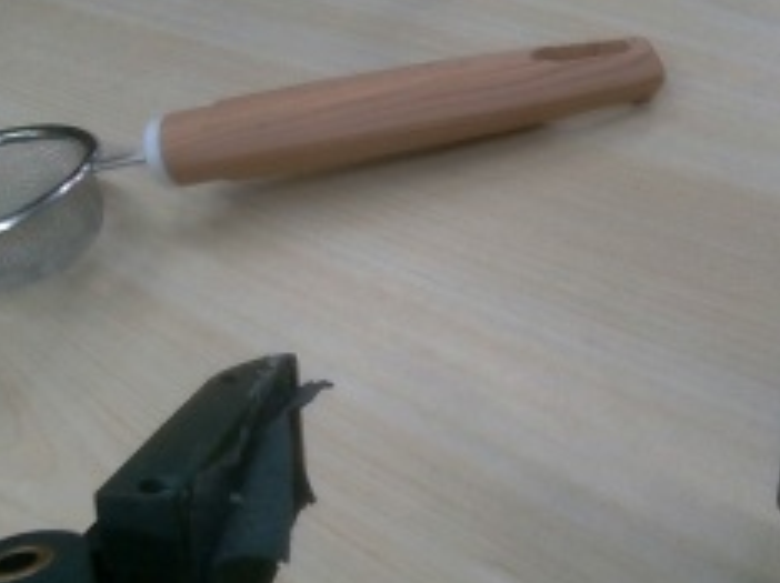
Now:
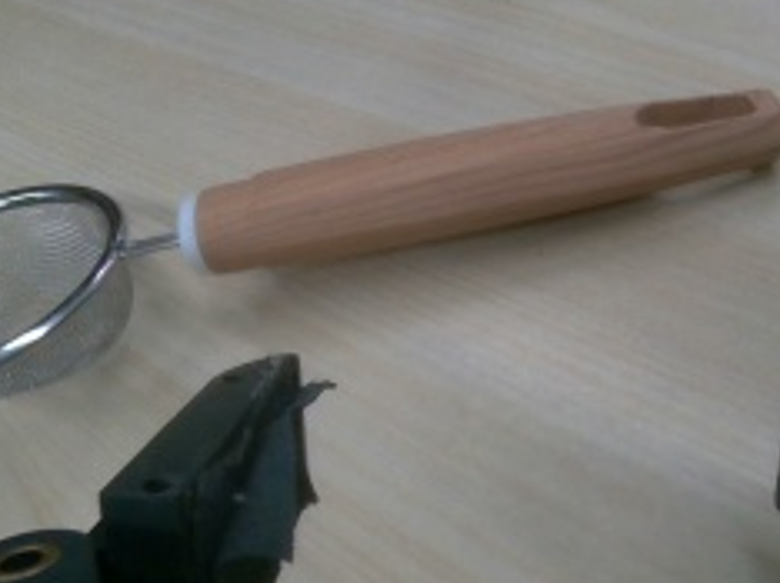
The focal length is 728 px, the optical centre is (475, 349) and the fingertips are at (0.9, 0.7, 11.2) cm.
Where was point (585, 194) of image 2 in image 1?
[490, 118]
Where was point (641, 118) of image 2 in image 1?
[537, 55]
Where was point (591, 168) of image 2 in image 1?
[495, 94]
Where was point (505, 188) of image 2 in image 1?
[423, 111]
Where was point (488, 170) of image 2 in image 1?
[409, 96]
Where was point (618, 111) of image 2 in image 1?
[519, 52]
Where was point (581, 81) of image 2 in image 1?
[497, 42]
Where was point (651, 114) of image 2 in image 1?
[546, 53]
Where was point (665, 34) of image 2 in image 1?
[568, 4]
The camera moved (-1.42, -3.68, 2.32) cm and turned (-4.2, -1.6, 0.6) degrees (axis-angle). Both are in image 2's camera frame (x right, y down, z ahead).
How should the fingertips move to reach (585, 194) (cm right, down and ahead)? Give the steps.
In image 1: (490, 118)
Lens distortion: small
With the camera's turn undone = (490, 118) rotated by (4.2, 1.6, -0.6) degrees = (508, 57)
Shift in y = 57 - 194 = -137 px
Pixels from centre = 57 - 349 = -292 px
Depth = (focal length * move down - pixels from centre * move ahead) / shift = (728 * (-3.68) - (-292) * 2.32) / (-137) = (-2679.04 - (-677.44)) / (-137) = -2001.6 / (-137) = 14.6 cm
Right of the camera = (x - centre x) * depth / focal length = (585 - 475) * 14.6 / 728 = 2.2 cm
Down from the camera = (y - centre y) * depth / focal length = (194 - 349) * 14.6 / 728 = -3.1 cm
From the fingertips = (right, down, depth) - fingertips = (2.2, -3.1, 14.6) - (0.9, 0.7, 11.2) = (1.3, -3.8, 3.4) cm
Between the fingers? no
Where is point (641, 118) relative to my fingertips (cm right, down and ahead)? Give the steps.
In image 1: (537, 55)
Lens distortion: small
With the camera's turn undone = (537, 55) rotated by (4.2, 1.6, -0.6) degrees = (556, -11)
Shift in y = -11 - 118 = -129 px
Pixels from centre = -11 - 349 = -360 px
Depth = (focal length * move down - pixels from centre * move ahead) / shift = (728 * (-3.68) - (-360) * 2.32) / (-129) = (-2679.04 - (-835.2)) / (-129) = -1843.84 / (-129) = 14.3 cm
Right of the camera = (x - centre x) * depth / focal length = (641 - 475) * 14.3 / 728 = 3.3 cm
Down from the camera = (y - centre y) * depth / focal length = (118 - 349) * 14.3 / 728 = -4.5 cm
From the fingertips = (right, down, depth) - fingertips = (3.3, -4.5, 14.3) - (0.9, 0.7, 11.2) = (2.4, -5.2, 3.1) cm
Between the fingers? no
